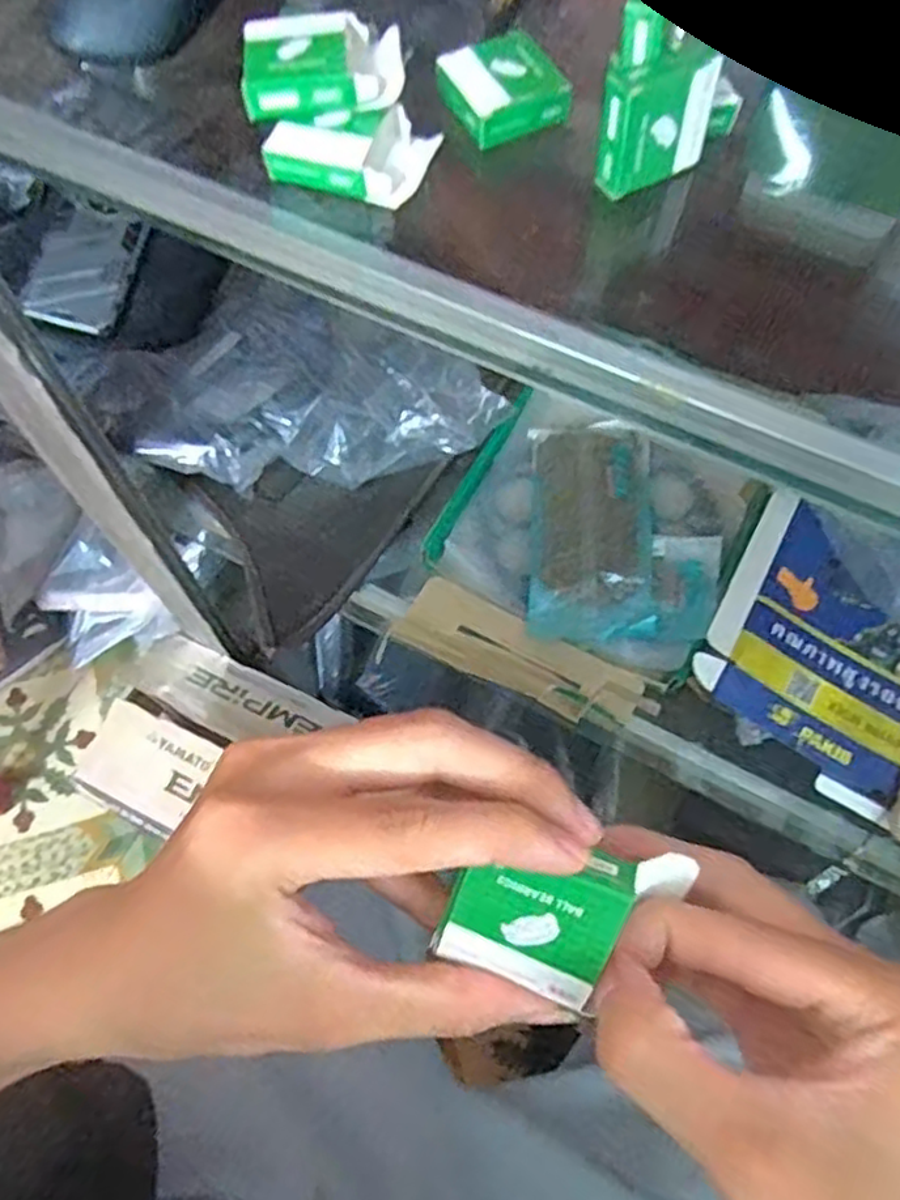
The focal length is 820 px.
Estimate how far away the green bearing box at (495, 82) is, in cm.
36.9
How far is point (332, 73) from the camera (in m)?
0.344
